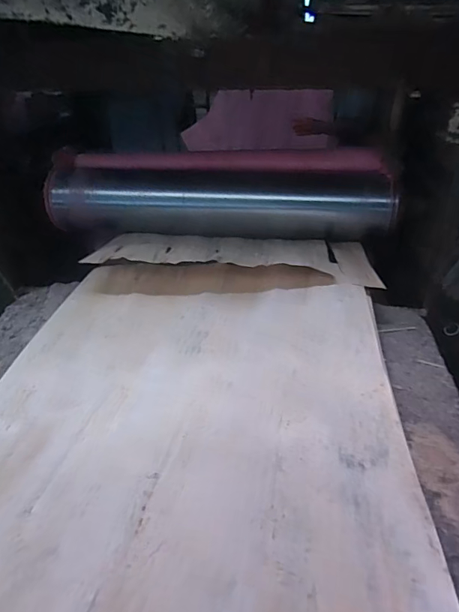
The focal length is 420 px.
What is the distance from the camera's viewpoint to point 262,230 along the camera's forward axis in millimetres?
1416

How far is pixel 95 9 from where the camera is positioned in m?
0.994

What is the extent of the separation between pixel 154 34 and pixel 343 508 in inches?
43.93

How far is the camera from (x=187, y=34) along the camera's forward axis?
1.099 metres

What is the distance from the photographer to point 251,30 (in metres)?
1.122

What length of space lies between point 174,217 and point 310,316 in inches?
24.91

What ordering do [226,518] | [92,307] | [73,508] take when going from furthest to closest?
1. [92,307]
2. [73,508]
3. [226,518]

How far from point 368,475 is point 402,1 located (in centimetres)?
107.7

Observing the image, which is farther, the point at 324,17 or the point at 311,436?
the point at 324,17

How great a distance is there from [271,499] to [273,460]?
3.15 inches

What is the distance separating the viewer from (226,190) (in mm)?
1335

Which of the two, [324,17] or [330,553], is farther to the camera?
[324,17]

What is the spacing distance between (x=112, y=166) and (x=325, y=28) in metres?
0.774

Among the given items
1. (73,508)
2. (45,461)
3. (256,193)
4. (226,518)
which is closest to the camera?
(226,518)

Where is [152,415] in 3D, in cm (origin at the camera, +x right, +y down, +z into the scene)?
(-14.7, 20.8, 81.1)

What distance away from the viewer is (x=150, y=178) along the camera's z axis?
56.34 inches

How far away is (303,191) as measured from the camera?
1302mm

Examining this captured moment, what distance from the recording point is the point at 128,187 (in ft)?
4.656

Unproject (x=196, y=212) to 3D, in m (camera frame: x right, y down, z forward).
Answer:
(-0.107, -0.306, 1.393)

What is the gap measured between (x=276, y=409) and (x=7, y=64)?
4.133 ft

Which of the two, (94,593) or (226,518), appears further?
(226,518)

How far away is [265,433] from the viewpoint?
2.281ft

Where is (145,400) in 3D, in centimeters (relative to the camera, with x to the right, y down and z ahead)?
(-17.0, 19.1, 85.5)
